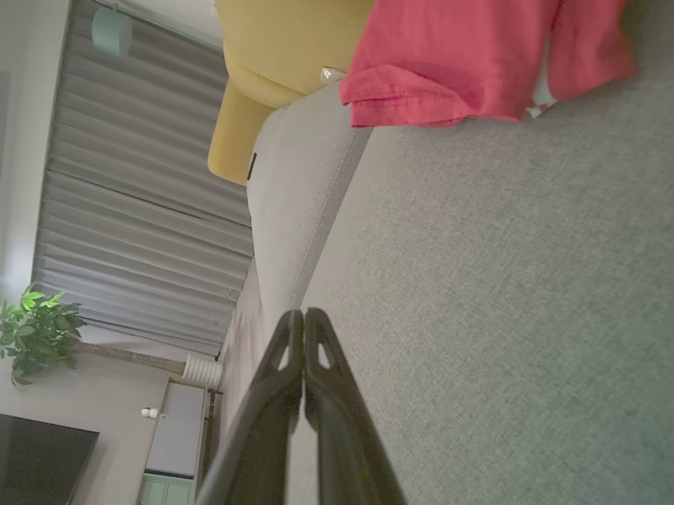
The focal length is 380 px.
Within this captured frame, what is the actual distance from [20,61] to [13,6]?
0.415 m

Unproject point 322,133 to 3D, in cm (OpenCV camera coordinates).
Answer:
(-2.9, -22.5, 74.4)

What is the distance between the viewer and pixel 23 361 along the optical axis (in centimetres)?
275.6

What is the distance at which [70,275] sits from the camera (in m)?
3.602

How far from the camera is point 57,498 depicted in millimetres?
1955

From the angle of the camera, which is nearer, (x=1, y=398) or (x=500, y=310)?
(x=500, y=310)

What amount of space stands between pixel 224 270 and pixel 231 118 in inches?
69.72

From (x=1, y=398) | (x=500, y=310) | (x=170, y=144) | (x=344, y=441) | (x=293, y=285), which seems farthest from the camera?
(x=170, y=144)

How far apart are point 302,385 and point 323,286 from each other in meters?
0.304

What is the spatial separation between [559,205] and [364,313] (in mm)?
144

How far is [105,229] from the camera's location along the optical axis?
11.728 feet

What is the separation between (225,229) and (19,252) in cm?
200.3

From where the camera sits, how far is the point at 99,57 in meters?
3.179

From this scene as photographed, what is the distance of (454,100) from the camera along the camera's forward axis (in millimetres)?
211

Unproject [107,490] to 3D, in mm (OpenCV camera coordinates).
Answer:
(-1534, 1596, 2216)

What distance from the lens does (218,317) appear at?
4134 mm

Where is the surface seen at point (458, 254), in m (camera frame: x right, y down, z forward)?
(0.063, 0.001, 0.204)

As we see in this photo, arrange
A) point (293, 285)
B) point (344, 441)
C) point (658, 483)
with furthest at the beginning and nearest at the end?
point (293, 285) > point (658, 483) > point (344, 441)

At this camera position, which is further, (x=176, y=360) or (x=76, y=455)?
(x=176, y=360)

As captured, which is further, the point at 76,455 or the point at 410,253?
the point at 76,455

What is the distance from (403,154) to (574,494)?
0.243 meters

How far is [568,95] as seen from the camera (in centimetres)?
16.5

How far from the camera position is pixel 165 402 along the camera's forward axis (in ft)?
9.082
